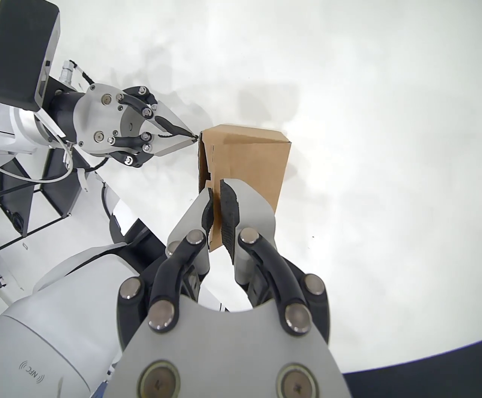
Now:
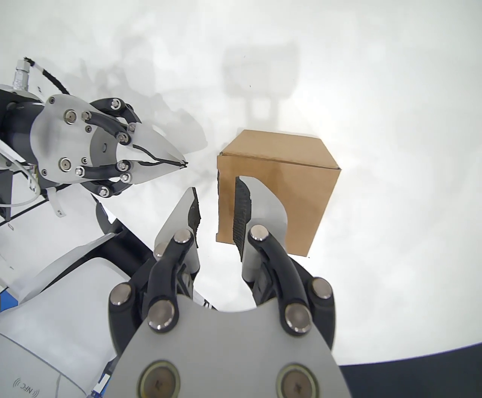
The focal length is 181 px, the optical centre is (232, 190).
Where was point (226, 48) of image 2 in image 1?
[228, 50]
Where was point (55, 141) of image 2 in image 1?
[93, 118]
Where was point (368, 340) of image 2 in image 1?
[384, 336]
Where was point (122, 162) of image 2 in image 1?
[146, 133]
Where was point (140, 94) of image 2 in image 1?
[159, 93]
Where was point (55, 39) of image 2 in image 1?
[91, 52]
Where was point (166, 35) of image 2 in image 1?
[181, 45]
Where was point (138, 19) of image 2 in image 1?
[160, 33]
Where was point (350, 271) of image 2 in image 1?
[354, 250]
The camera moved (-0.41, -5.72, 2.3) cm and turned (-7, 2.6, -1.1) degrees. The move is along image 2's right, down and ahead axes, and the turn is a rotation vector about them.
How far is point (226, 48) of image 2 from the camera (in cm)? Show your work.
Same point in image 1: (228, 50)
Lens distortion: small
With the camera's turn undone = (228, 50) rotated by (7, -2.6, 1.1) degrees = (222, 10)
Shift in y = 10 - 48 = -38 px
Pixels from centre = 10 - 190 = -180 px
Depth = (focal length * move down - pixels from centre * move ahead) / shift = (181 * (-5.72) - (-180) * 2.3) / (-38) = (-1035.32 - (-414)) / (-38) = -621.32 / (-38) = 16.4 cm
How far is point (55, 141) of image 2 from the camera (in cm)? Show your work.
Same point in image 1: (93, 118)
Lens distortion: too large to triangulate
Depth: about 13.9 cm
